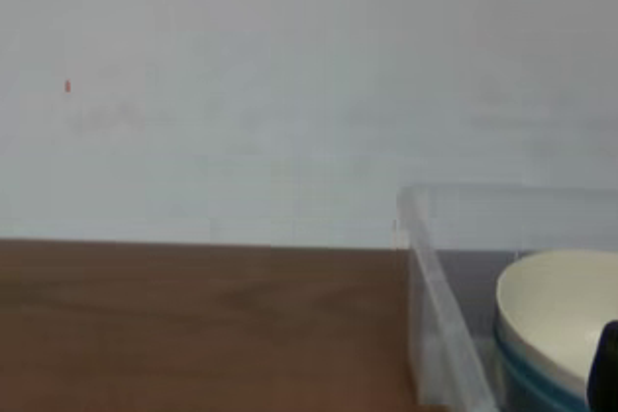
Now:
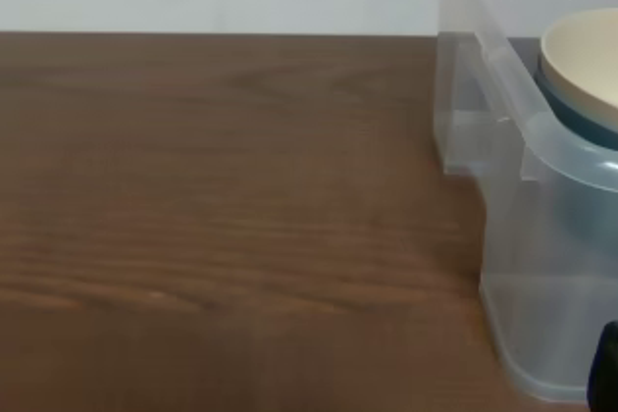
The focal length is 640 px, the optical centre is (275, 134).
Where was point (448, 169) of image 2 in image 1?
[422, 399]
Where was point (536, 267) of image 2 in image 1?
out of view
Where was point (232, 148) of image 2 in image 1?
[222, 372]
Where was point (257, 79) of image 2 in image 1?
[246, 295]
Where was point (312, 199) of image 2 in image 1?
out of view
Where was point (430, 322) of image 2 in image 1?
out of view
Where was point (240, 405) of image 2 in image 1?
out of view
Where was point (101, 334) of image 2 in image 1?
out of view
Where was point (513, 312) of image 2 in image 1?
out of view
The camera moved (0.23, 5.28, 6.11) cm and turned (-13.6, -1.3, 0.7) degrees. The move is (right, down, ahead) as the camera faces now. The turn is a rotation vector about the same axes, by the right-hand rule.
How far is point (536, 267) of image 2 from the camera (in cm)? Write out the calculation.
Same point in image 1: out of view, so can't triangulate
Depth by eye ≈ 24.6 cm
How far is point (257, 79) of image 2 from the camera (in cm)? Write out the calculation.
Same point in image 1: (246, 295)
Lens distortion: small
Corrected for the turn = (246, 295) rotated by (13.6, 1.3, -0.7) degrees = (262, 140)
Shift in y = 140 − 79 = 61 px
Pixels from centre = 140 − 134 = 6 px
Depth = (focal length × move down − pixels from centre × move ahead) / shift = (640 × 5.28 − 6 × 6.11) / 61 = (3379.2 − 36.66) / 61 = 3342.54 / 61 = 54.8 cm
